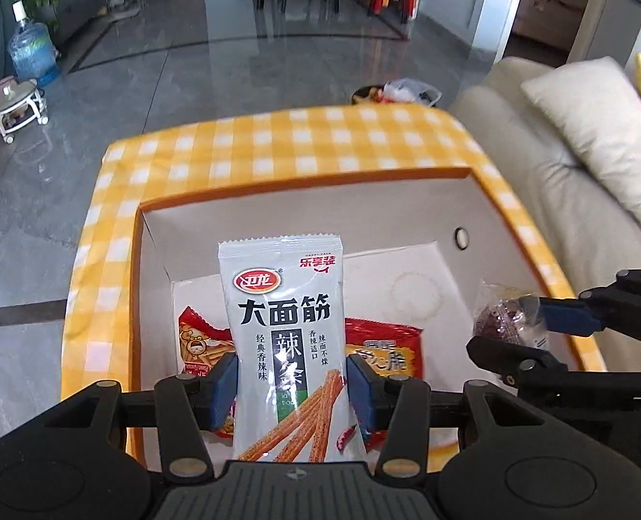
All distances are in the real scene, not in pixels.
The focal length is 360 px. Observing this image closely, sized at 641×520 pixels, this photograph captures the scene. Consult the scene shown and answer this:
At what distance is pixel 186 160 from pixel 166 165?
29 mm

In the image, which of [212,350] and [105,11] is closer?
[212,350]

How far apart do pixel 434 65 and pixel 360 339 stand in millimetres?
1957

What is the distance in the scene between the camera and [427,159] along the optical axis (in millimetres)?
495

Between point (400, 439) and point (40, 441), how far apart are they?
78 mm

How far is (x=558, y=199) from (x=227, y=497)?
0.695m

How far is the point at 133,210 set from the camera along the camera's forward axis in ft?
1.289

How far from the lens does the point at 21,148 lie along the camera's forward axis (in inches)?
44.05

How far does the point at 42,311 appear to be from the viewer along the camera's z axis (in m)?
0.713

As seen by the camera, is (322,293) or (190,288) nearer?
(322,293)

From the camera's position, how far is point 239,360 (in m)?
0.147

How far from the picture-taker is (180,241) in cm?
29.7

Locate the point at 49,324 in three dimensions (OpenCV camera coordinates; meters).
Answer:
(-0.657, 0.151, 0.697)

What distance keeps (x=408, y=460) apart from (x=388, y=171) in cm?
26.2

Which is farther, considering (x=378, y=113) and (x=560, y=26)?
(x=560, y=26)

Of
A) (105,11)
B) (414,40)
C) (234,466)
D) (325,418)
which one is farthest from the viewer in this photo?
(105,11)

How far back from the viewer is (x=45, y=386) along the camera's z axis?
1.997 feet

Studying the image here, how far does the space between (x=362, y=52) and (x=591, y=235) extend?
1.678 metres

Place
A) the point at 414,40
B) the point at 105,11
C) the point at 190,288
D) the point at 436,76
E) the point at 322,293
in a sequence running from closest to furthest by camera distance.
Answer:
the point at 322,293 → the point at 190,288 → the point at 436,76 → the point at 414,40 → the point at 105,11

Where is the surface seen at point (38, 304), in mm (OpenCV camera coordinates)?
(-719, 106, 722)

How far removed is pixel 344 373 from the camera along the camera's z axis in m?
0.146

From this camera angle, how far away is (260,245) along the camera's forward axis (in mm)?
165

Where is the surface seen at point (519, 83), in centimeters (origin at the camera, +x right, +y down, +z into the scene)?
(44.4, -39.2, 64.7)
